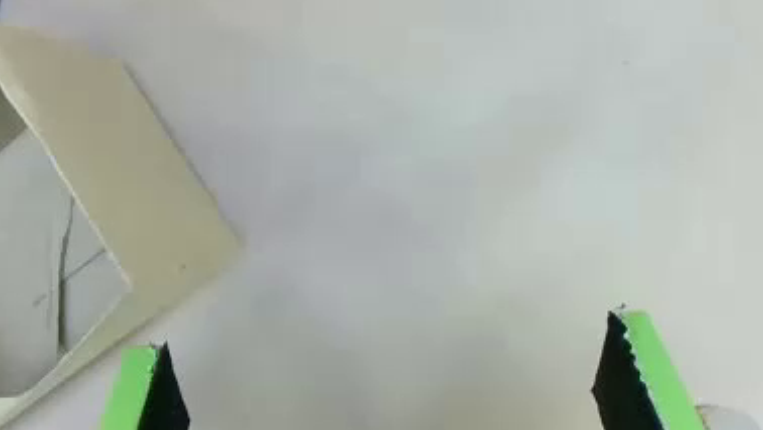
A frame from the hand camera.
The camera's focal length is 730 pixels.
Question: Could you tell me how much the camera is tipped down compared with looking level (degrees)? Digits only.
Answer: 84

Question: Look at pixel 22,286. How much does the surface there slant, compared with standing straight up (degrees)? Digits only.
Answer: 90

